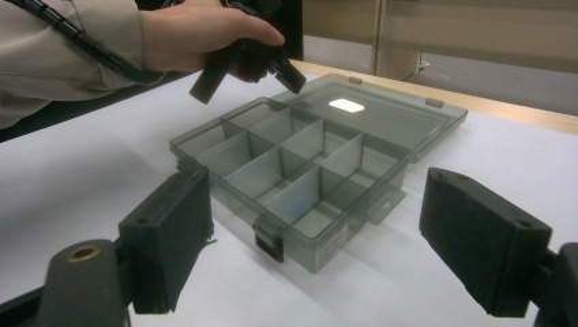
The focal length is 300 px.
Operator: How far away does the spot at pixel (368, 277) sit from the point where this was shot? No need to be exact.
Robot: It's roughly 21 centimeters from the lens.
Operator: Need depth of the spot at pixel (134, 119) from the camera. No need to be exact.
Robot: Roughly 44 centimeters from the viewpoint.
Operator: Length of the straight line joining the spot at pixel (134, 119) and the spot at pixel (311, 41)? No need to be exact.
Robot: Estimated: 259 centimeters.
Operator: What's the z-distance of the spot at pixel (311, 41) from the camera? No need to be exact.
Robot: 276 centimeters, roughly.
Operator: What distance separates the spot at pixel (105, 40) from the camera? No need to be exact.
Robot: That's 25 centimeters.
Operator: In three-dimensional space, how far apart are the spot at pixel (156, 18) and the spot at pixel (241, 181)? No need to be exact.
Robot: Roughly 17 centimeters in a straight line.
